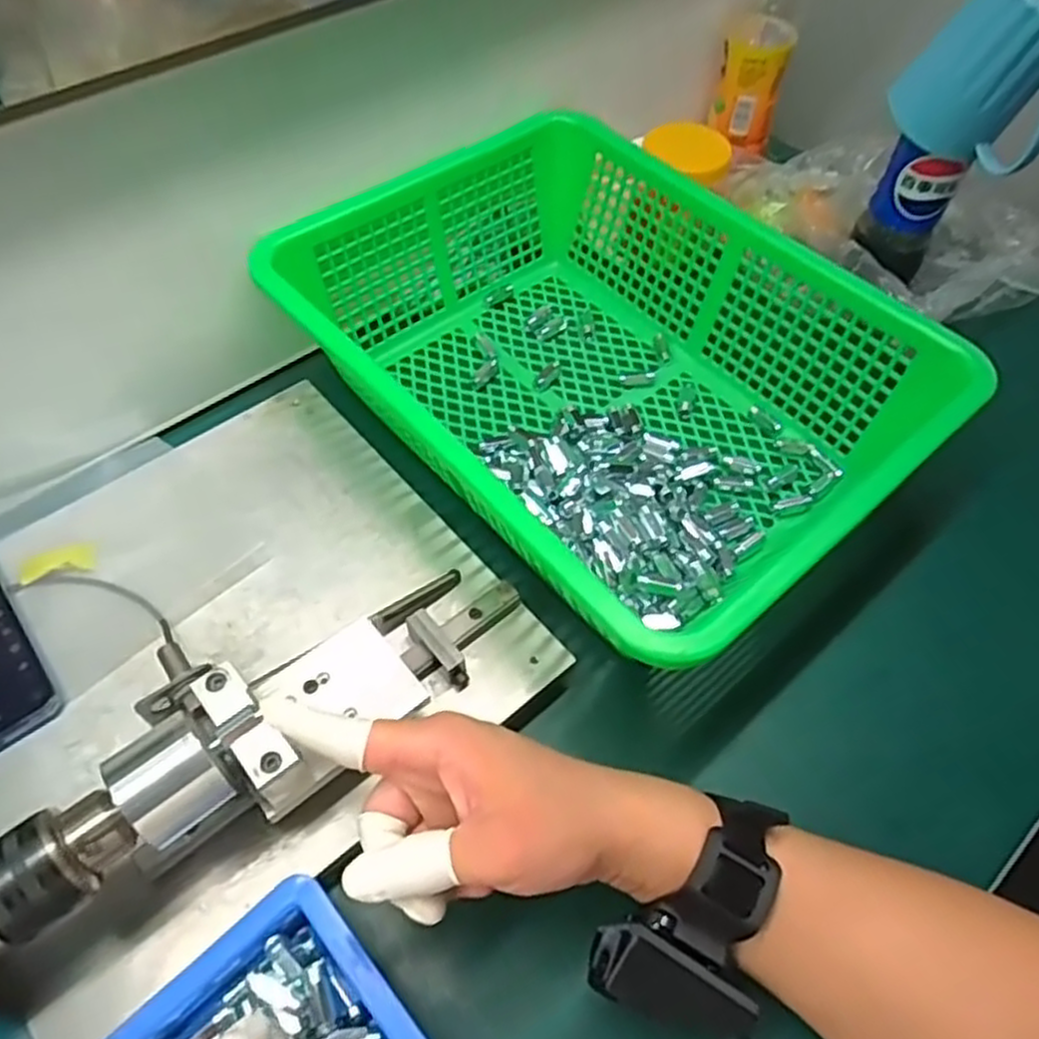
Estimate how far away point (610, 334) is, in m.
0.466
